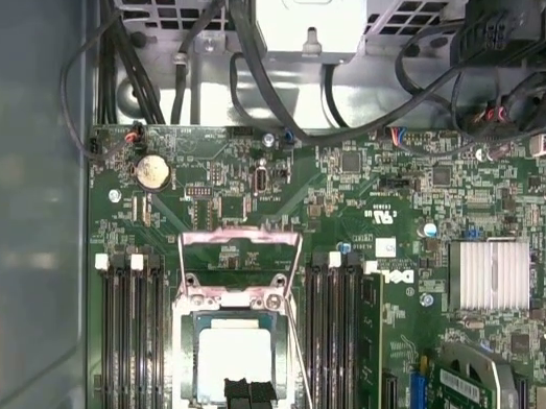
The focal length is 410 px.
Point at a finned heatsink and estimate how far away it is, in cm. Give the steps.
Location: (490, 271)
Edges: (450, 275), (529, 275)
Span in pixels = 529 − 450 = 79 px
Actual span ≈ 5.0 cm
Depth = focal length × actual span ÷ span in pixels = 410 × 5.0 ÷ 79 = 25.9 cm
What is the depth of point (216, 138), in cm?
25.8
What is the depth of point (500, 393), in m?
0.190
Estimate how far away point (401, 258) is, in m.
0.260
